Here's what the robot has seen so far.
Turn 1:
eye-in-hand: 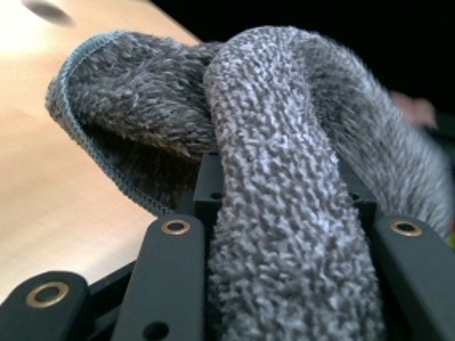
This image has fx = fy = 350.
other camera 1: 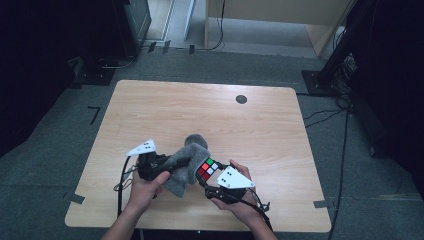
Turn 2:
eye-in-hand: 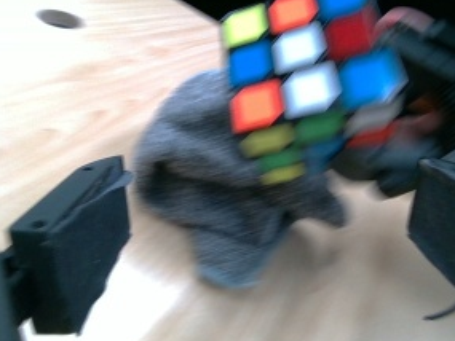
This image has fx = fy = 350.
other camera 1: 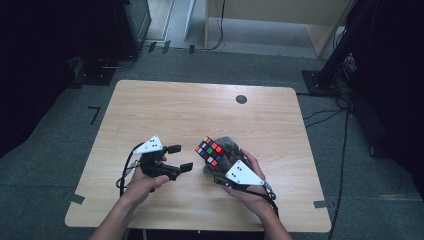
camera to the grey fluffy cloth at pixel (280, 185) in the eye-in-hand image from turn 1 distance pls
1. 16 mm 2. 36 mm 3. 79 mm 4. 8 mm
3
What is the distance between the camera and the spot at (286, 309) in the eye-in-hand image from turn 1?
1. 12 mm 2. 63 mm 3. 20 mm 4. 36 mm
2
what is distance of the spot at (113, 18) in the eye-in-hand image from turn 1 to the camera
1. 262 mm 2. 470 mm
2
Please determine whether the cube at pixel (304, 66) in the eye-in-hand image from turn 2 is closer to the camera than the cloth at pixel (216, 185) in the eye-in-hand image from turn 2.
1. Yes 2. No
1
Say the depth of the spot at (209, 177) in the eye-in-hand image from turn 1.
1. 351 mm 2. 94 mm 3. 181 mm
2
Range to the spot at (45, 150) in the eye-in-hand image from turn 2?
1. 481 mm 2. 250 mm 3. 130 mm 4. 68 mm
2
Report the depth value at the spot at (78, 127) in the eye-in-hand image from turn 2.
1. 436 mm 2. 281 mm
2
